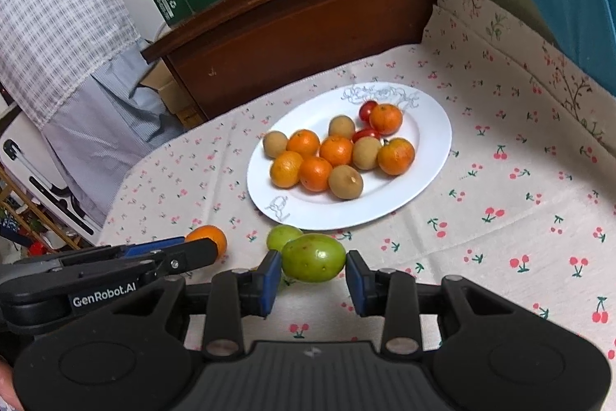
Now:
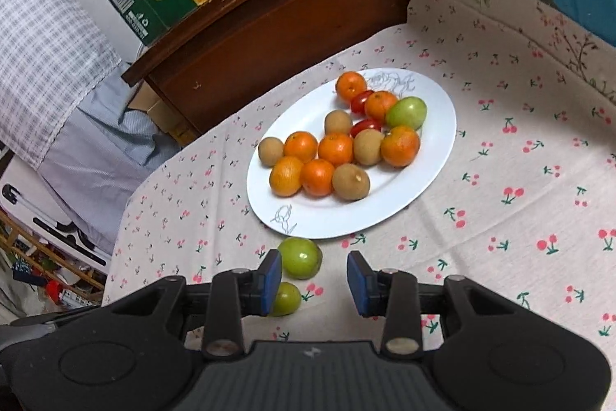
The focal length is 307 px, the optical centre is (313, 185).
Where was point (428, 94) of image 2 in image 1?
[430, 113]
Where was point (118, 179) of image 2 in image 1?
[119, 151]
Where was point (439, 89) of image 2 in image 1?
[441, 109]
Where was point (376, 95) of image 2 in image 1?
[381, 107]
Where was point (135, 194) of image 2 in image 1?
[135, 168]
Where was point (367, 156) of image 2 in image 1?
[364, 161]
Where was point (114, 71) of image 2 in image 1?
[132, 46]
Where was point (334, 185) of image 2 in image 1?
[329, 183]
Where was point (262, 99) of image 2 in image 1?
[272, 95]
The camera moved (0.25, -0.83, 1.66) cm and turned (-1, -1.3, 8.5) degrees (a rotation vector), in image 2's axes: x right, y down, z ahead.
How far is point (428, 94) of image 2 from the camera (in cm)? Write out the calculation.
Same point in image 1: (430, 113)
Lens distortion: too large to triangulate
Depth by eye ≈ 25.3 cm
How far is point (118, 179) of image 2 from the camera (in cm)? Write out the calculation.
Same point in image 1: (119, 151)
Lens distortion: too large to triangulate
Depth by eye ≈ 61.0 cm
